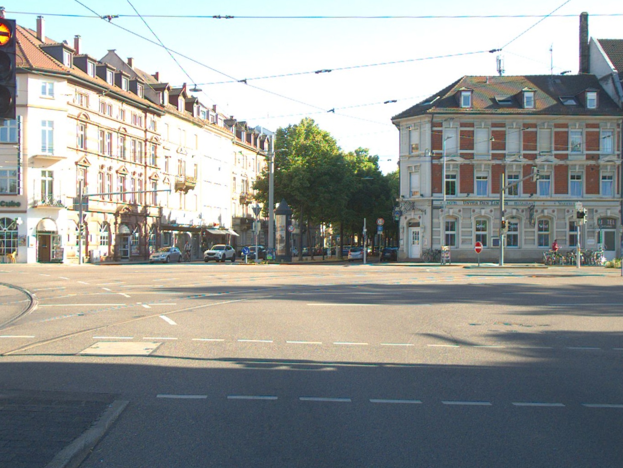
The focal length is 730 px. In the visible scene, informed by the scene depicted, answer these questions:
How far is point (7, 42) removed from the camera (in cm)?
602

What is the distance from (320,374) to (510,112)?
53.4 m

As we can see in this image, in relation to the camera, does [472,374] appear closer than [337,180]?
Yes

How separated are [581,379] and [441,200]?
166 feet

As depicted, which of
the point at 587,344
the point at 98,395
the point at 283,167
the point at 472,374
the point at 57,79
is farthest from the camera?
the point at 283,167

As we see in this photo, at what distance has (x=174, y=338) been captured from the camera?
10.6 meters

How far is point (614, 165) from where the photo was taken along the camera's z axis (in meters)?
59.4

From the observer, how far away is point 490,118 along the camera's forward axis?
58.8m

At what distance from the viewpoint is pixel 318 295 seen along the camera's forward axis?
62.7 feet

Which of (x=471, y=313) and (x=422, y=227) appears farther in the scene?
(x=422, y=227)

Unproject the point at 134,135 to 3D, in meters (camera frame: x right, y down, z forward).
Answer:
(-17.13, -9.08, 70.06)

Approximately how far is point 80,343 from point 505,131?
53.1 metres

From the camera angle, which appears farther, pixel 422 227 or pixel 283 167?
pixel 283 167

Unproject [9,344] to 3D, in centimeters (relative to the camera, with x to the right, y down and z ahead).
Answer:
(-412, 143, 980)

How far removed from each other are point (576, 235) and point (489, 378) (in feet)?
179

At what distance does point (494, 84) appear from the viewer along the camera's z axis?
2475 inches

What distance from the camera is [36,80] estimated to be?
56487 mm

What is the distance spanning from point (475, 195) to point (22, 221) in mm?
35451

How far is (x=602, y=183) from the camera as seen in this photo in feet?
202

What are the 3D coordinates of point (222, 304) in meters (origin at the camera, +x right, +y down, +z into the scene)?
(-1.99, 1.50, 16.21)

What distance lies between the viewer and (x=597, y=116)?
193ft

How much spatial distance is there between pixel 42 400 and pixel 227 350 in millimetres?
3385

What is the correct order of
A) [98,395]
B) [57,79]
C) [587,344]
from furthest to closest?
[57,79], [587,344], [98,395]
